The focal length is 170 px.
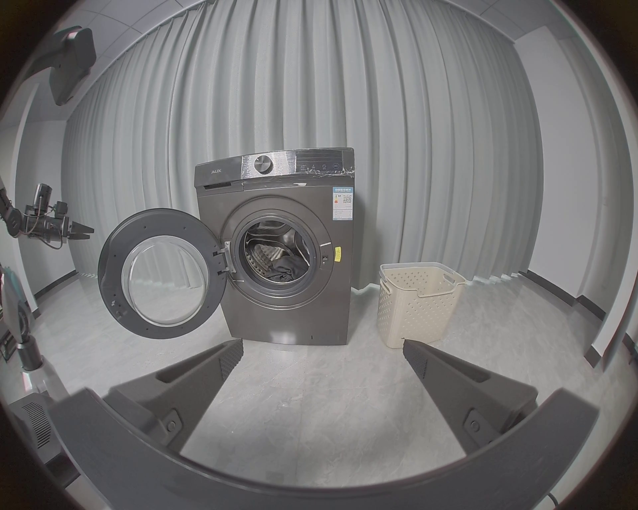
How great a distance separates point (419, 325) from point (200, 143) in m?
1.733

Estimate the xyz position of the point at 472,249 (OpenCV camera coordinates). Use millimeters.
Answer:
(1272, -40, 1139)

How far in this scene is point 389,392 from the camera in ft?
1.728

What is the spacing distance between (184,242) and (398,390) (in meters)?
0.949

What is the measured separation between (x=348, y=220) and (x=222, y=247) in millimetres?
492

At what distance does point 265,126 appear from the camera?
89.1 centimetres

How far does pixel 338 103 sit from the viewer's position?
84.3 cm

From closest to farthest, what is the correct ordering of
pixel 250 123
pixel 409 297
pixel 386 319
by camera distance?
pixel 409 297
pixel 386 319
pixel 250 123

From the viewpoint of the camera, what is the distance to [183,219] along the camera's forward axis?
0.465 m

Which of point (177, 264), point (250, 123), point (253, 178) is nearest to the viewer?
point (253, 178)

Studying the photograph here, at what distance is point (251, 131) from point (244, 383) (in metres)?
1.397

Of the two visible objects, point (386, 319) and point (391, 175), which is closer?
point (386, 319)

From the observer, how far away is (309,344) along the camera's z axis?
771 mm

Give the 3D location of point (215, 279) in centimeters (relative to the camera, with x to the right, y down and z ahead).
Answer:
(-39.2, 9.5, 58.7)

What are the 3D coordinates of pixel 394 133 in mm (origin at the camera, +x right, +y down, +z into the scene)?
(479, -772, 907)

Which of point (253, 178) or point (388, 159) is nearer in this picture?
point (253, 178)

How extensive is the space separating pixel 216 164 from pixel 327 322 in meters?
0.768

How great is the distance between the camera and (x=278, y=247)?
3.033ft

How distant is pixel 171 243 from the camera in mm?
445

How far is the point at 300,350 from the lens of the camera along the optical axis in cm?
76.5

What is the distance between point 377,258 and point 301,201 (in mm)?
833

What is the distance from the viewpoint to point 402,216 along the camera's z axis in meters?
1.096

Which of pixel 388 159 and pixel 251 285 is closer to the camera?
pixel 251 285
